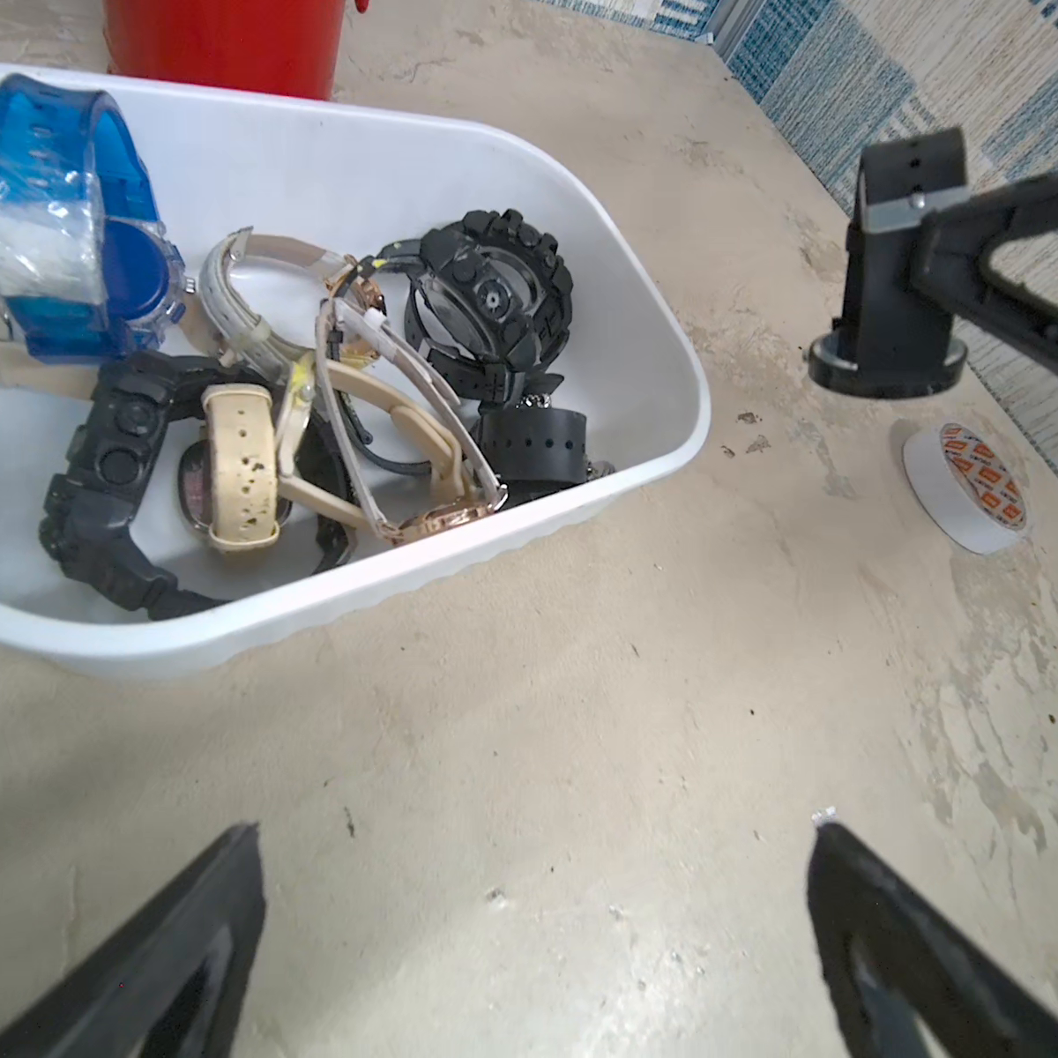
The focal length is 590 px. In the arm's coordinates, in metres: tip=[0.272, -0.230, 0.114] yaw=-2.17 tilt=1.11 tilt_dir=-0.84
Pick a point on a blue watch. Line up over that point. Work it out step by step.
Blue watch: pixel (83, 266)
Spot straight below the gripper: (399, 886)
Offset right in the picture ≈ -0.105 m
Offset up in the picture ≈ 0.109 m
Picture right, in the arm's axes = (cos(yaw), sin(yaw)) = (cos(-2.17), sin(-2.17)) = (-0.564, -0.826)
Picture up, in the arm's axes = (-sin(yaw), cos(yaw)) = (0.826, -0.564)
Move = offset right × picture right + offset up × picture up = -0.105 × (-0.564, -0.826) + 0.109 × (0.826, -0.564) = (0.149, 0.025) m
Goal = tip + move = (0.272, -0.230) + (0.149, 0.025) = (0.421, -0.205) m
Length of the move = √(0.149² + 0.025²) = 0.151 m
Lined up before moving (within 0.02 m)? 0.151 ≥ 0.02, so no
